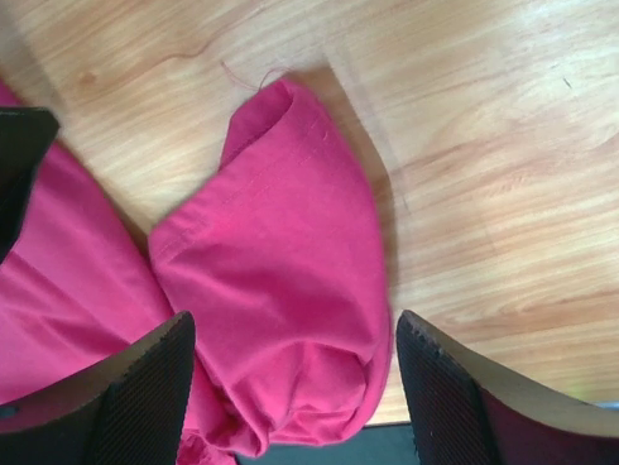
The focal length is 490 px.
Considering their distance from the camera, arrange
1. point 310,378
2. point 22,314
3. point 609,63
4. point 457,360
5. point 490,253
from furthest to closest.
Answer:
point 22,314, point 310,378, point 490,253, point 609,63, point 457,360

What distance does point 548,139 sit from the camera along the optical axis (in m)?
0.201

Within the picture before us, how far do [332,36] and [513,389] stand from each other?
0.160 meters

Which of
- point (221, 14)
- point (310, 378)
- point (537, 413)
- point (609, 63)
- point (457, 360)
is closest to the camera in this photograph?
point (537, 413)

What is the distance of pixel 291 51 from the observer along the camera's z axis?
208 mm

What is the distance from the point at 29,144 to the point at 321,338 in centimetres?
16.7

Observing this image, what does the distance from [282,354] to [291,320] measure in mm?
22

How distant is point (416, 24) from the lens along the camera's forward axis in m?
0.192

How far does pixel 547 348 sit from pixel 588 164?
0.102 metres

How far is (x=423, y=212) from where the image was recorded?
0.232 meters

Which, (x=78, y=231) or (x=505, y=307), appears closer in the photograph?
(x=505, y=307)

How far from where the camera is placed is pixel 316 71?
0.210m

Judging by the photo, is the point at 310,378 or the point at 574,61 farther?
the point at 310,378

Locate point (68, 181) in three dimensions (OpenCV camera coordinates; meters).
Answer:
(-0.131, -0.028, 0.263)

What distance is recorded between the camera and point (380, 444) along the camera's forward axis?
0.325m

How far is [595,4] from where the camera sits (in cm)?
17.5

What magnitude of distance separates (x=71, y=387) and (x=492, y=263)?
0.200 m

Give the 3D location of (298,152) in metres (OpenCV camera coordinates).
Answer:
(-0.005, -0.036, 0.223)

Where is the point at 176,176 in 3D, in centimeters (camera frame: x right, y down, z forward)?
(-6.9, -2.9, 25.4)

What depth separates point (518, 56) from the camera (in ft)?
0.619

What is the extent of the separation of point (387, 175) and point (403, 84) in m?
0.041

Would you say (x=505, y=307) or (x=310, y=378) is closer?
(x=505, y=307)

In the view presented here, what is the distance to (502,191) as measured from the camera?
8.55 inches
